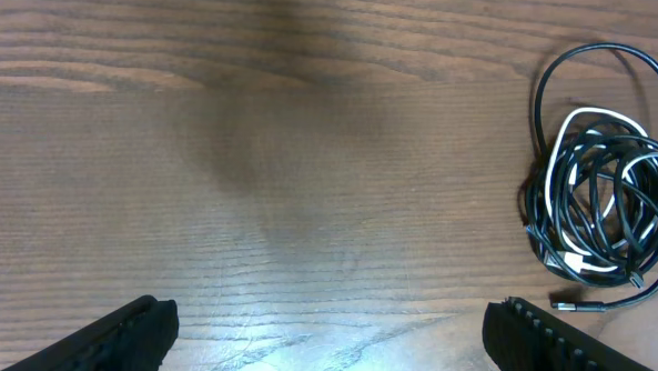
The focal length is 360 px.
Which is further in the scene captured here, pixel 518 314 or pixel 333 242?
pixel 333 242

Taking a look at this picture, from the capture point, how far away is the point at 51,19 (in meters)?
0.247

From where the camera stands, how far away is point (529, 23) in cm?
29.2

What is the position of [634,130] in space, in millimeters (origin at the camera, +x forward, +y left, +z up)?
(281, -243, 44)

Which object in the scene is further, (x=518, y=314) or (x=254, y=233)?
(x=254, y=233)

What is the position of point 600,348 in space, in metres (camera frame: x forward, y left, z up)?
(0.066, -0.051, -0.030)

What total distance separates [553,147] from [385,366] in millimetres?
205

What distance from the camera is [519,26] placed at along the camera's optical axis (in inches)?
11.43

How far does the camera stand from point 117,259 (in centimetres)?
24.4

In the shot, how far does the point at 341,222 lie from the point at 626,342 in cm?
25.7

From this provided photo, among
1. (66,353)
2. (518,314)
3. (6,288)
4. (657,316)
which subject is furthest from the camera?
(657,316)

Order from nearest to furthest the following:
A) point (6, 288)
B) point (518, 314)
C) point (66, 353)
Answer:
point (66, 353), point (518, 314), point (6, 288)

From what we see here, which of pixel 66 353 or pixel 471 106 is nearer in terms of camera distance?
pixel 66 353

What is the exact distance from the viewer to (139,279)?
0.245 m

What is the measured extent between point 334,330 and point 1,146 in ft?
0.843

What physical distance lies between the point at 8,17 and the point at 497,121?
356 mm

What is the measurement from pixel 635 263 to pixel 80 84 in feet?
1.339

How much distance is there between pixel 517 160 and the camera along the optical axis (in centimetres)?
28.4

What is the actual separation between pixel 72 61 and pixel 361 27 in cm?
20.4

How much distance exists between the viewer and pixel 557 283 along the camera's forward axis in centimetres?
28.3

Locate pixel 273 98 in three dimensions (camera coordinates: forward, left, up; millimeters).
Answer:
(263, 40, 63)

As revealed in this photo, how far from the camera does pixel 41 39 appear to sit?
9.65 inches

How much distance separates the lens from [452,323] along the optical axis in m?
0.270
